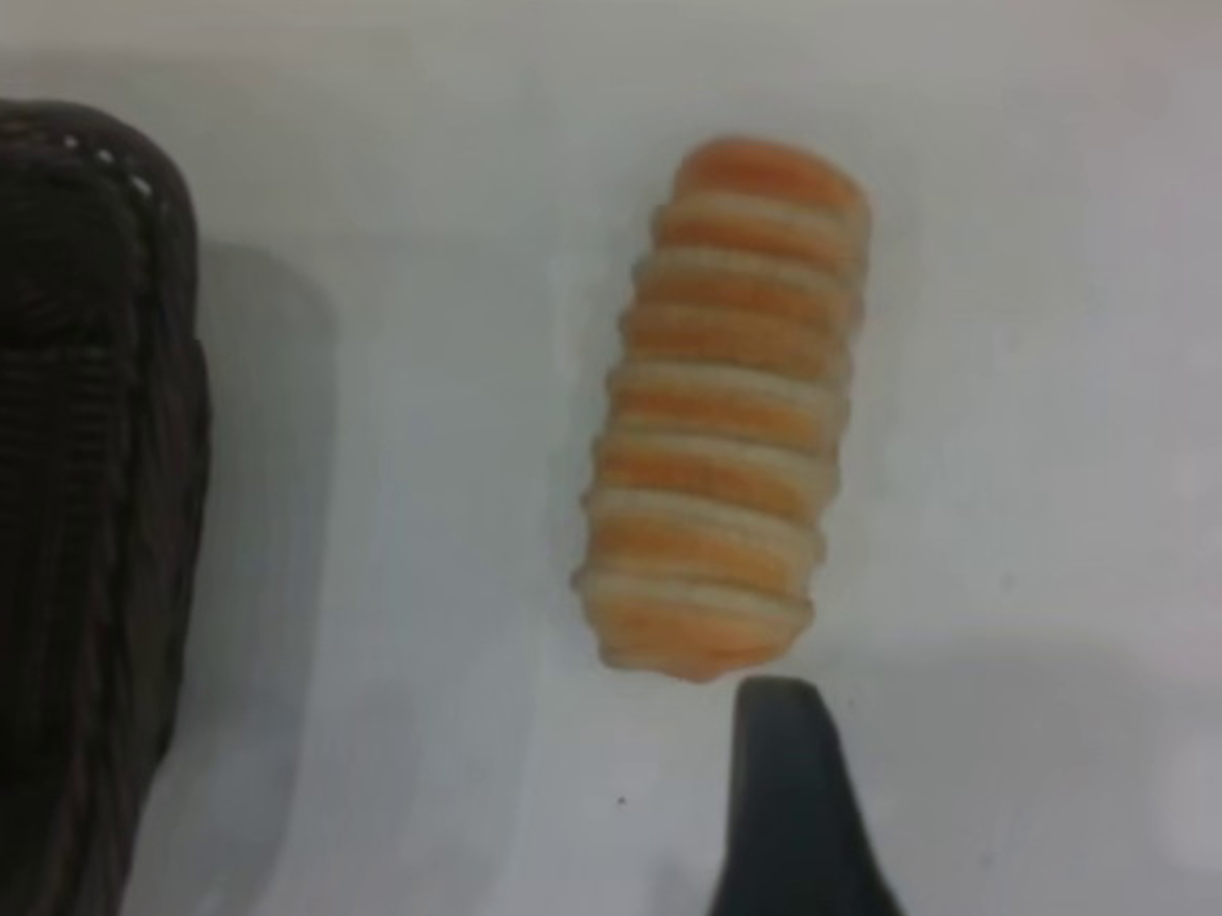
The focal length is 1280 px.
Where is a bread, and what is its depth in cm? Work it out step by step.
Location: (708, 499)
Opposite edges: (677, 673), (776, 144)
Size in the image = sqrt((776 - 677)^2 + (673 - 144)^2) = 538 px
Physical size ≈ 14.0 cm
Distance = focal length * physical size / size in the image = 1280 * 14.0 / 538 = 33.3 cm
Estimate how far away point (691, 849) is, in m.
0.334
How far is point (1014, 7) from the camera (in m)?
0.380
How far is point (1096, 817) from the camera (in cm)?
32.4
